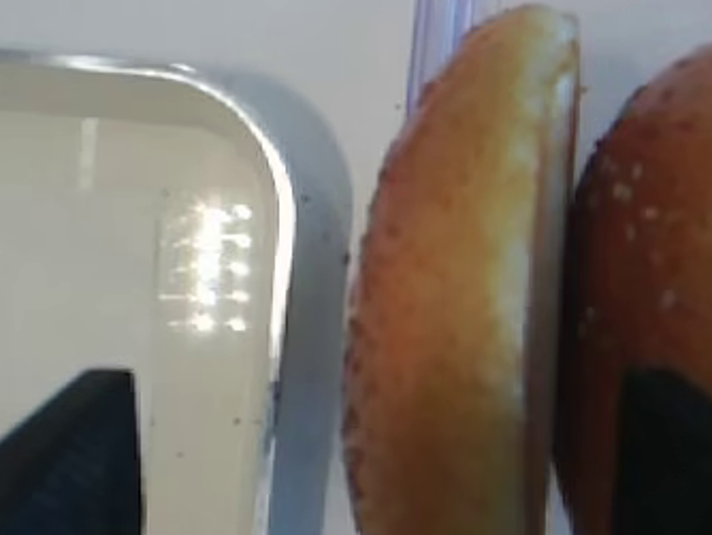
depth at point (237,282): 22.2 centimeters
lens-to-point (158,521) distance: 22.6 centimeters
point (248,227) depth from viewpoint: 22.1 centimeters
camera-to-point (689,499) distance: 9.7 centimeters
